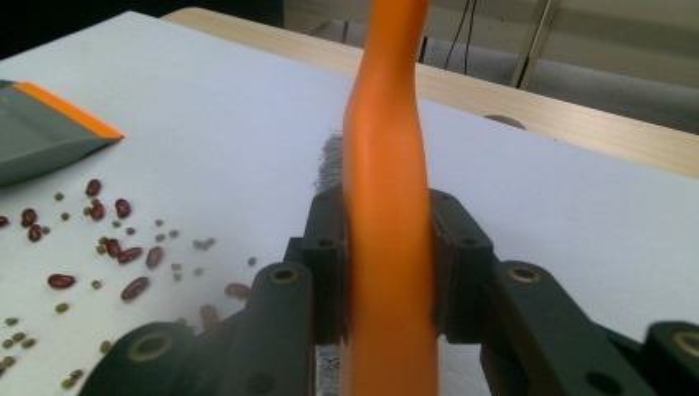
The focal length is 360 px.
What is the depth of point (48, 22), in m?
0.724
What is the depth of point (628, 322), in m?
0.194
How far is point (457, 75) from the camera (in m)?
0.416
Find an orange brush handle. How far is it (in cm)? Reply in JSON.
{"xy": [389, 350], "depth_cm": 7.7}
